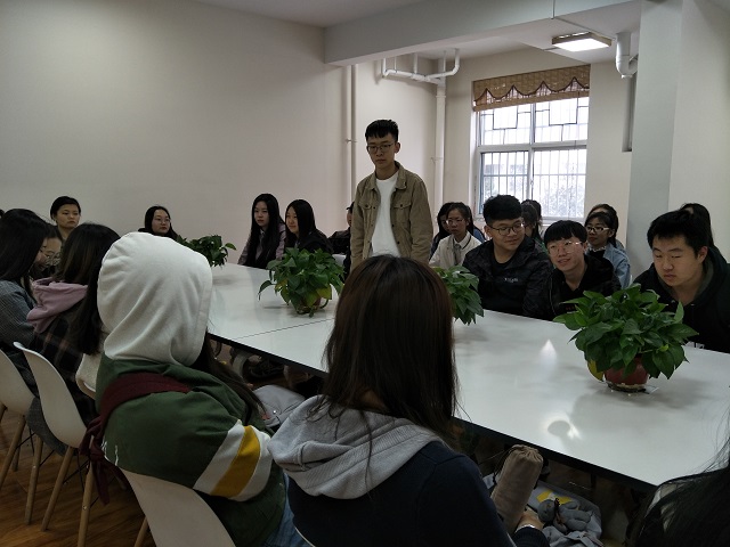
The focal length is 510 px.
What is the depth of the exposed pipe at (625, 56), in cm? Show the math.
Edges: (626, 32), (626, 78)
Actual size ≈ 39.5 cm
Size in pixels = 78 - 32 = 46 px
Depth = focal length · actual size / size in pixels = 510 · 39.5 / 46 = 437.9 cm
